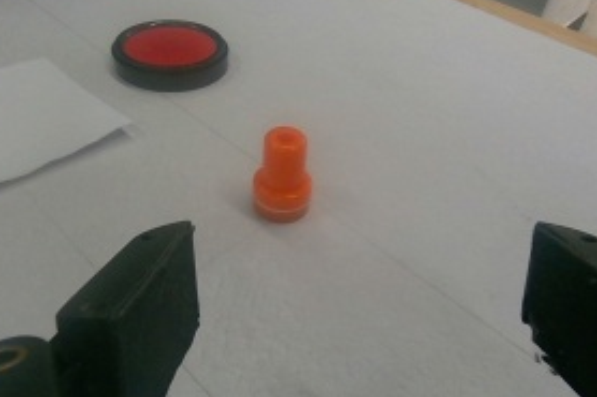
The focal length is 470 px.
distance from camera to the orange cap, in cm?

19.7 cm

Sanity check: how long is the orange cap really, in cm?

4.0 cm

Tell me the width of the orange cap in the real world. Give it in cm.

2.3 cm

